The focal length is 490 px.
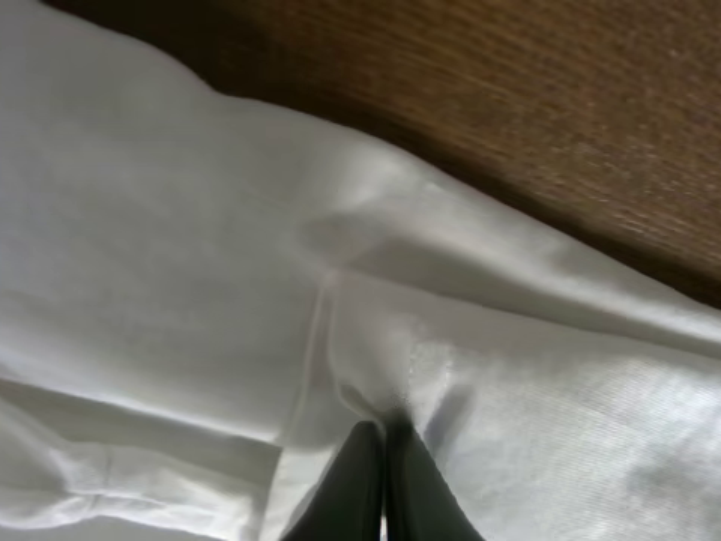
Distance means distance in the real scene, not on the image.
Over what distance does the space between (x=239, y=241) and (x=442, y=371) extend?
0.050 meters

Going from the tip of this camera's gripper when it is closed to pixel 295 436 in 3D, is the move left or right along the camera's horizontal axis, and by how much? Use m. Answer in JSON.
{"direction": "left", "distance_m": 0.018}

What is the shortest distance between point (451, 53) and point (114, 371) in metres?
0.093

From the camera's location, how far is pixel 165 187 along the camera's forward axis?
93 mm

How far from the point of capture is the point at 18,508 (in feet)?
0.349

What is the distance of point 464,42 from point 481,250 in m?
0.041

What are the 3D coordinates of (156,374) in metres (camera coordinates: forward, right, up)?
(0.102, -0.042, -0.022)

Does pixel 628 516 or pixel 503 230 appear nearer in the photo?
pixel 503 230

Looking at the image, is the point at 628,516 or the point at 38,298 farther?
the point at 628,516

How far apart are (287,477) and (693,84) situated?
121 mm

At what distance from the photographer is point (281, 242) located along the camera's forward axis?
0.098 metres

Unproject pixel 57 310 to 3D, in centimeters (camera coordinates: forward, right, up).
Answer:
(9.7, -5.9, -0.8)

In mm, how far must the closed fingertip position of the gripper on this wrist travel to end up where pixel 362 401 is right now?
11

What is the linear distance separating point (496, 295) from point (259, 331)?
5.1 centimetres

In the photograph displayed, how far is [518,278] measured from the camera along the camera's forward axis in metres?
0.104

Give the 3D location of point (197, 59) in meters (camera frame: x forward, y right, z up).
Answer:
(0.093, -0.031, 0.040)

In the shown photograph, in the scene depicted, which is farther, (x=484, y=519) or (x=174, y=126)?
(x=484, y=519)

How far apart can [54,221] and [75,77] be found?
1.04 inches

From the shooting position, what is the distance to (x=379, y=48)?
3.67 inches

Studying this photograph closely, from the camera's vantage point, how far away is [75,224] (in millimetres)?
94

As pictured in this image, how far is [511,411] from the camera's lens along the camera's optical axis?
0.354 feet

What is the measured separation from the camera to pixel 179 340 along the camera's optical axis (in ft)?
0.333

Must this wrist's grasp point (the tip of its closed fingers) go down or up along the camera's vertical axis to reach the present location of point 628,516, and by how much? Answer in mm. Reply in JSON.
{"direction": "down", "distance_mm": 28}

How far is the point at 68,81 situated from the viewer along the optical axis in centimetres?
8.7

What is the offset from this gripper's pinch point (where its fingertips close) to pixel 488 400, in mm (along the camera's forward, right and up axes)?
(11, 24, 6)
